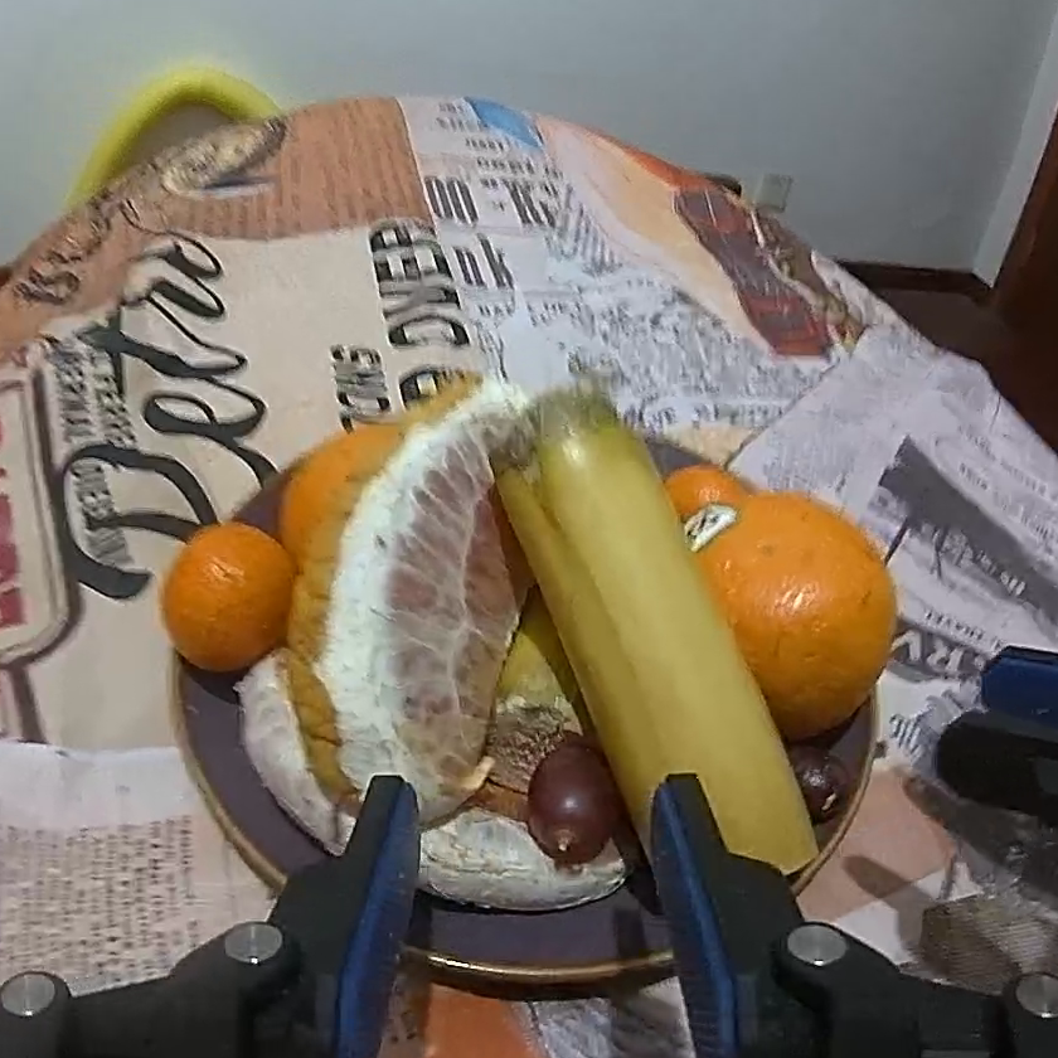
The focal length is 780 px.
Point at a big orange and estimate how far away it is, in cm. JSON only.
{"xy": [806, 593], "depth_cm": 17.4}
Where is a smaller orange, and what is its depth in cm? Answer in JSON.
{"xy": [226, 593], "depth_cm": 17.5}
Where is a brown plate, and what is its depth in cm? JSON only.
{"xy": [611, 941], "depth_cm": 15.4}
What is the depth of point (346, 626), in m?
0.145
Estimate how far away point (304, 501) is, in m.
0.192
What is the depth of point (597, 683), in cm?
15.4
